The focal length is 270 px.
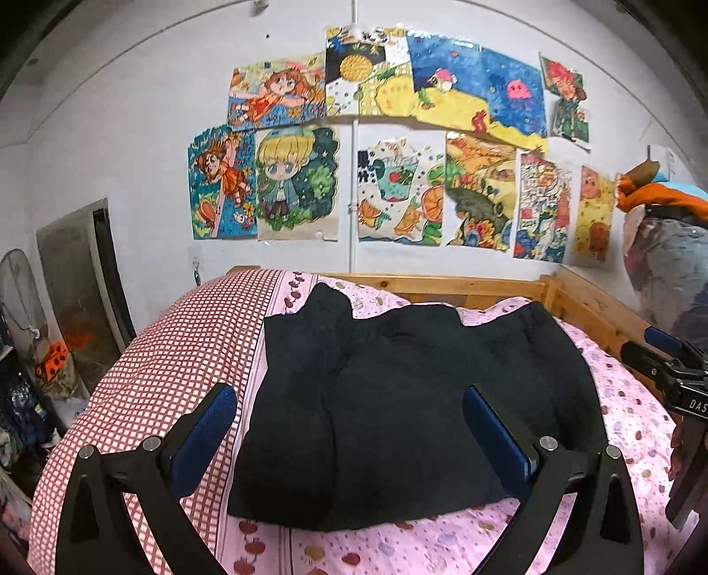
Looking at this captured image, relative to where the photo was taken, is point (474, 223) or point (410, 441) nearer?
point (410, 441)

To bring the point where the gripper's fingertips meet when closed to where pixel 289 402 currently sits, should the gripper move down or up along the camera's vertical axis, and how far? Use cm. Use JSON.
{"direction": "down", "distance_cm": 5.5}

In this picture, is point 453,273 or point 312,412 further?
point 453,273

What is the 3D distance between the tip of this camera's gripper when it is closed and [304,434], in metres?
0.126

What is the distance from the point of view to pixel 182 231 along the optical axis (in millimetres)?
762

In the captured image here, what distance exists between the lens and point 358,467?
20.5 cm

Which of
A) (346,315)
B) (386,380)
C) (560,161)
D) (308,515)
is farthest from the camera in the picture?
(560,161)

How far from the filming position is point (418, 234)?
0.771 m

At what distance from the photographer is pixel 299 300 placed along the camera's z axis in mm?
453

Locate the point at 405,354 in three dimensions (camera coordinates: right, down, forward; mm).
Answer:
(61, 55, 294)

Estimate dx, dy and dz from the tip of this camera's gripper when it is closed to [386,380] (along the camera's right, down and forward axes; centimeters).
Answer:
(3.6, 4.2, 13.7)

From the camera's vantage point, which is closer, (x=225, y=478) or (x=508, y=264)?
(x=225, y=478)

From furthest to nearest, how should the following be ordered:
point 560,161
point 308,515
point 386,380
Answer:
point 560,161 → point 386,380 → point 308,515

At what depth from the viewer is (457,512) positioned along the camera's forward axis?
203 mm

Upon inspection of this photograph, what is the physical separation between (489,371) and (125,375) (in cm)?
46.3

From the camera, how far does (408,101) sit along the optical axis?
0.594 m

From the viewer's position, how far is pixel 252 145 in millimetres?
653

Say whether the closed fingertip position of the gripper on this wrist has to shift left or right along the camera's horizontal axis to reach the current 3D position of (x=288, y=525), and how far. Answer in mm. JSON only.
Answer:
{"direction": "left", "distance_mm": 57}

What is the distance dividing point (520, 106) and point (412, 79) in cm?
36.6

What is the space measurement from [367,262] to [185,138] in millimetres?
731

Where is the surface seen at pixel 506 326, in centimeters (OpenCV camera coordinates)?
(24.8, 3.5, 38.3)

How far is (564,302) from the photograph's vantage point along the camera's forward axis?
2.282 feet

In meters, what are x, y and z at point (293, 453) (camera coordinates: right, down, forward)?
(-0.050, 0.129, 0.207)

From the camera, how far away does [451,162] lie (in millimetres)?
673

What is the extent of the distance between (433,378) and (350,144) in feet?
2.155

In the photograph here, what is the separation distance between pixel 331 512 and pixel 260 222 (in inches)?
29.67

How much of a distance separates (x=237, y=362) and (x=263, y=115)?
689mm
